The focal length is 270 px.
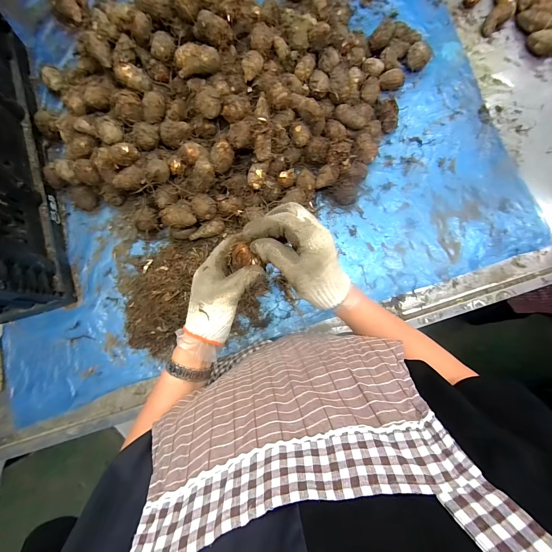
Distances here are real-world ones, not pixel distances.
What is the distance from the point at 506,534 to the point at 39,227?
0.698m

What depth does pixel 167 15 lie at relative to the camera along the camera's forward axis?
1.501ft

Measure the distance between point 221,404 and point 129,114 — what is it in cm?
51.5

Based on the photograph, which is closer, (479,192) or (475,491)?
(475,491)

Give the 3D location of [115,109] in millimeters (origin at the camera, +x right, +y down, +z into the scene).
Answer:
(-285, -294, 478)

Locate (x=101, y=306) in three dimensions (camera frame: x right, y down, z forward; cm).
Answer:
(-34.1, 6.0, 52.9)

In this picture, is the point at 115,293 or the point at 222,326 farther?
the point at 115,293

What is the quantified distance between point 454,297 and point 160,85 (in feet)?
2.297

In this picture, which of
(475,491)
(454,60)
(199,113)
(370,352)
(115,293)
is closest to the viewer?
(475,491)

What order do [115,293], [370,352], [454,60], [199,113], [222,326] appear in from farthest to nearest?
[454,60] → [115,293] → [199,113] → [222,326] → [370,352]

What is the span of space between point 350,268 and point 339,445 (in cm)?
39.7

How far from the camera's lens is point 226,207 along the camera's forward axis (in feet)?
1.703

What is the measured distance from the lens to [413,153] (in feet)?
1.928

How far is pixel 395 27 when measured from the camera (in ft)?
1.893

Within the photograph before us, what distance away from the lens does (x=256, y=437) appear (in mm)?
214

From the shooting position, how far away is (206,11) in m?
0.449

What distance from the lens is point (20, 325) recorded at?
523mm

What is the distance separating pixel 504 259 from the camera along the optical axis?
560mm

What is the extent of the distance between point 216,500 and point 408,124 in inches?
27.83

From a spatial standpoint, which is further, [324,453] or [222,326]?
[222,326]

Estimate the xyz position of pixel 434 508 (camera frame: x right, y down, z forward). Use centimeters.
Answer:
(9.2, 13.4, 15.7)

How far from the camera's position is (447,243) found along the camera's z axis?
1.839ft

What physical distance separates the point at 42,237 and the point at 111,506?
49.0 centimetres
